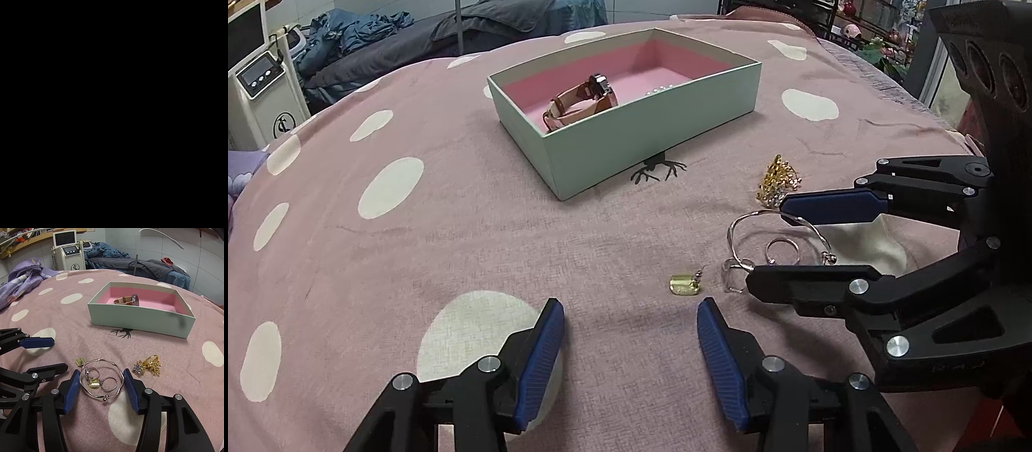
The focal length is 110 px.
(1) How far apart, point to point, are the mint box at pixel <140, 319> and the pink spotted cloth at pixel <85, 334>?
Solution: I'd say 10.1 cm.
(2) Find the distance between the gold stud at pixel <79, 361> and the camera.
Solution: The depth is 14.5 cm.
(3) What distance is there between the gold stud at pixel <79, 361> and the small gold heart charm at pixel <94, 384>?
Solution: About 4.2 cm.
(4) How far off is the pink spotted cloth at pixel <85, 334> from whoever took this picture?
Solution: Depth: 18.5 cm.
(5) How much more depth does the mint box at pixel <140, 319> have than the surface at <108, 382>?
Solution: Just about 5.2 cm.
